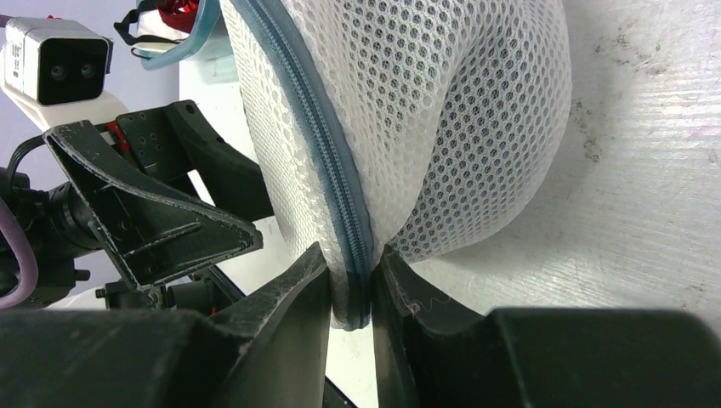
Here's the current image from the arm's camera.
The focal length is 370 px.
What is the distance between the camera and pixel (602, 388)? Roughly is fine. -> 3 cm
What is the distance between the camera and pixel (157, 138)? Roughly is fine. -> 25 cm
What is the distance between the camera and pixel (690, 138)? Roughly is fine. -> 13 cm
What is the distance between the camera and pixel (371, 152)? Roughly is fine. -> 11 cm
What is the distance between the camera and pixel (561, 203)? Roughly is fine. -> 17 cm
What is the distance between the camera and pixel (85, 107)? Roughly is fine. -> 23 cm
